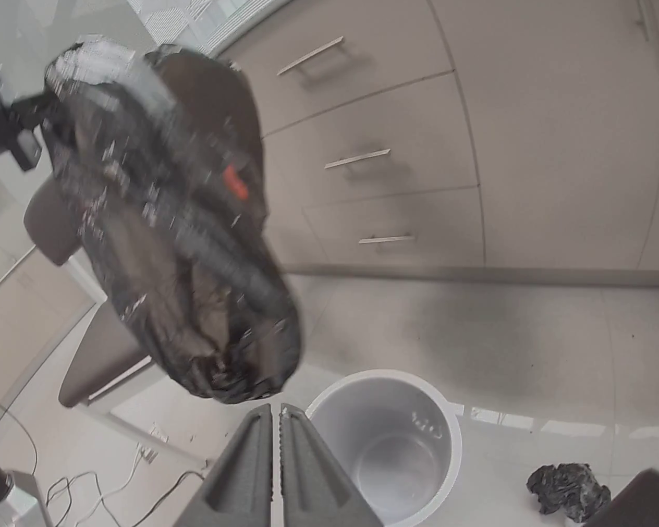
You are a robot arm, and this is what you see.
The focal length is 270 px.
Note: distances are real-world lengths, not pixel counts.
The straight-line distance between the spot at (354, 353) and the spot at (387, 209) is 39 cm.
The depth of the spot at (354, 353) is 74 cm.
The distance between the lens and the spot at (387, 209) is 64 cm.
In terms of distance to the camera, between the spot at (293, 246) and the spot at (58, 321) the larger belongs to the spot at (58, 321).
